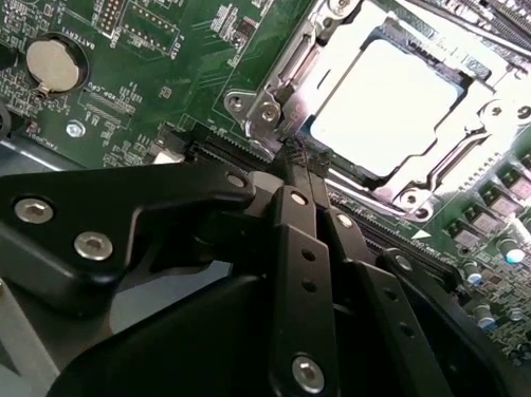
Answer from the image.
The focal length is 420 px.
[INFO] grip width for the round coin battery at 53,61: 2.2 cm
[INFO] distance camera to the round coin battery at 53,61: 15.5 cm
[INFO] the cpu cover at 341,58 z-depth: 14.5 cm
